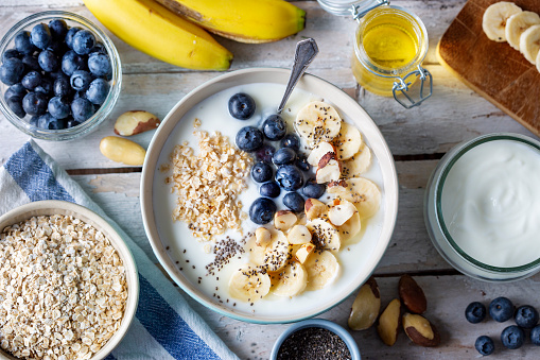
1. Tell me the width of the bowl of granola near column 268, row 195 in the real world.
approx. 0.161m
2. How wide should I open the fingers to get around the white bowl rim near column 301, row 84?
approx. 0.158m
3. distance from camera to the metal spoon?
approx. 0.470m
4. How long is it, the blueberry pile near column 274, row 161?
approx. 0.080m
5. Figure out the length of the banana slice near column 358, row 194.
approx. 0.032m
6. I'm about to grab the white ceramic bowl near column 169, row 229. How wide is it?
approx. 0.160m
